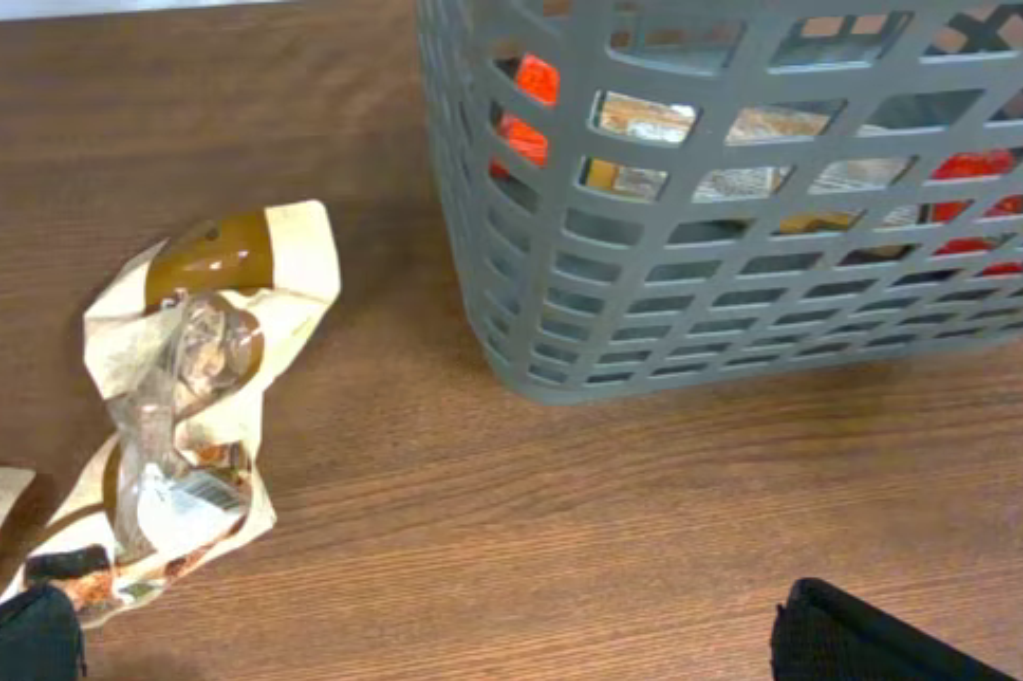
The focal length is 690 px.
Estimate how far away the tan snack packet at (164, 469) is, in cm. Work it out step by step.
True size ≈ 19.3 cm
Opposite edges: (124, 610), (237, 216)
Apparent size = sqrt((237 - 124)^2 + (610 - 216)^2) = 410 px
Depth = focal length * true size / apparent size = 690 * 19.3 / 410 = 32.5 cm
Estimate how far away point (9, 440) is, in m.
0.342
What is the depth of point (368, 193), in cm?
42.9
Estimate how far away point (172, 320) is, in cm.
32.4
